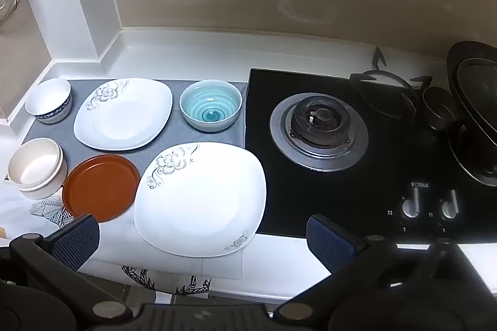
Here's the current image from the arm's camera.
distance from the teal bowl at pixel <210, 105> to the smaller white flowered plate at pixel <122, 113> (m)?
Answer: ~0.186 m.
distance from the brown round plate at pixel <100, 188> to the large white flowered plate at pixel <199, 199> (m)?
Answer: ~0.176 m.
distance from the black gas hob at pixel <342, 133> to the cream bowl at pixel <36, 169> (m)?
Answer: ~0.600 m.
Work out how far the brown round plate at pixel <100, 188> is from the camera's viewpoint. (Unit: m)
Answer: ~0.542 m.
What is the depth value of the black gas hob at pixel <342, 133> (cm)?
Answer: ~56.5 cm.
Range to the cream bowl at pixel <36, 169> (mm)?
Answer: ~572 mm.
